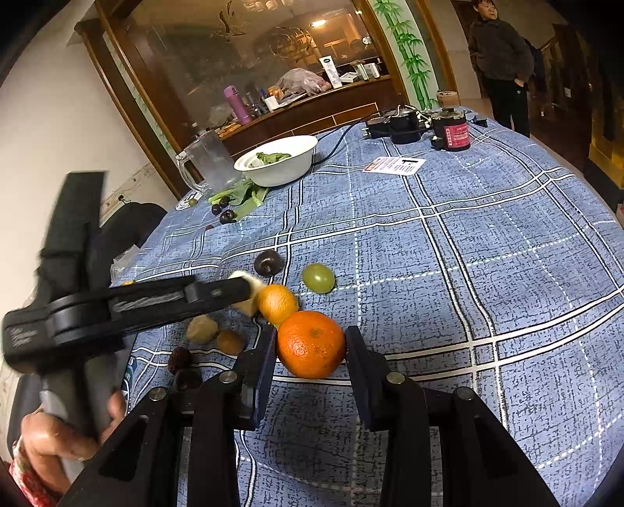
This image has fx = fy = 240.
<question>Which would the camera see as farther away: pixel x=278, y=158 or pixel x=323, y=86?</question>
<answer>pixel x=323, y=86</answer>
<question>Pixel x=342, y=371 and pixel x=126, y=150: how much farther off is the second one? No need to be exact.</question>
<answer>about 105 centimetres</answer>
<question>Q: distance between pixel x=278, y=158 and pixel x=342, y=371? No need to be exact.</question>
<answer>about 37 centimetres</answer>
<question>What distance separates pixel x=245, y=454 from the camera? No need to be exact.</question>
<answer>about 12 centimetres</answer>
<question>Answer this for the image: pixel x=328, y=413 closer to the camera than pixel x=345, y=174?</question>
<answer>yes</answer>
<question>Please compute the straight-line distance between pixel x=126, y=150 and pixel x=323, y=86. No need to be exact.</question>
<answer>about 143 centimetres</answer>
